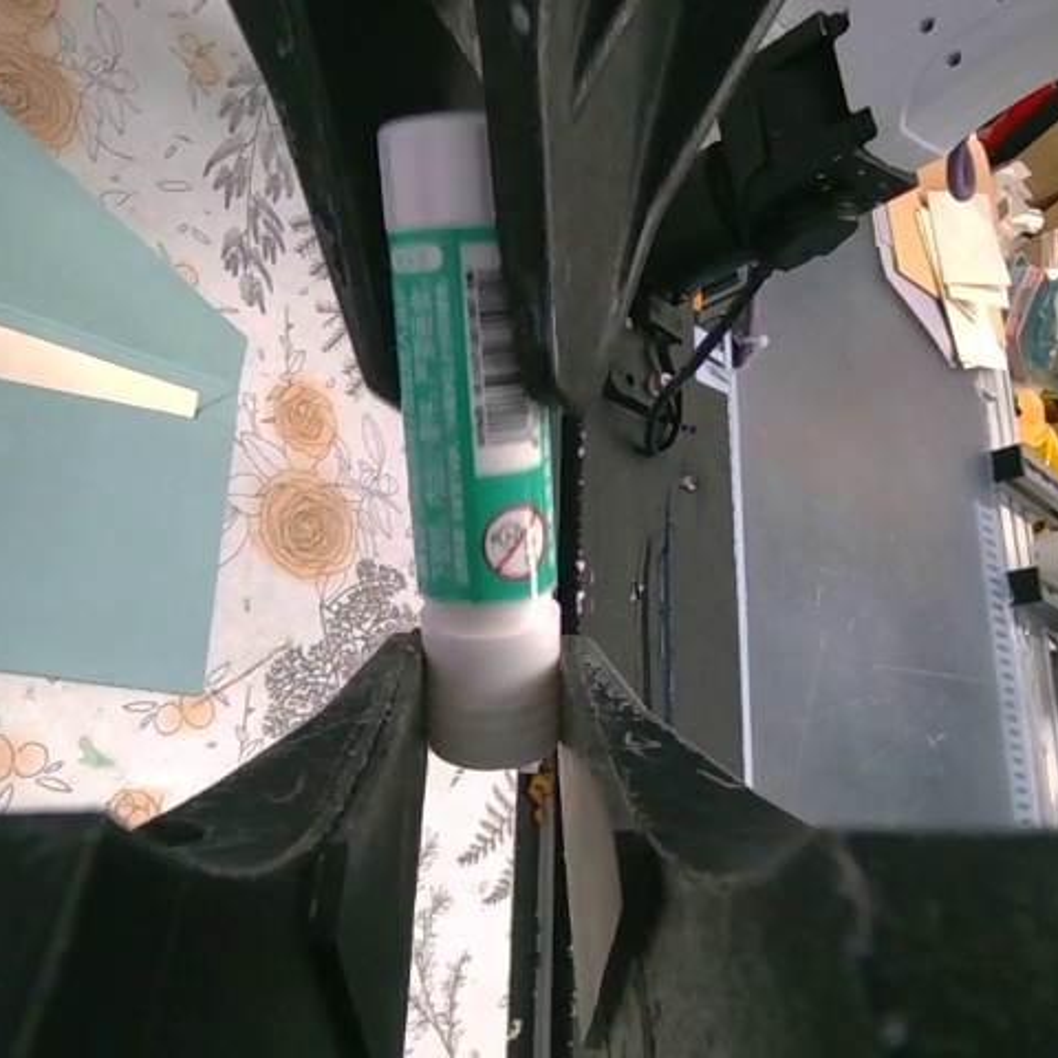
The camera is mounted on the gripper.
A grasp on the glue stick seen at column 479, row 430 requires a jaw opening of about 0.018 meters.
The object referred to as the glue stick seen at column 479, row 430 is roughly 0.083 meters long.
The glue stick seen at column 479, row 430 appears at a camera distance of 0.115 meters.
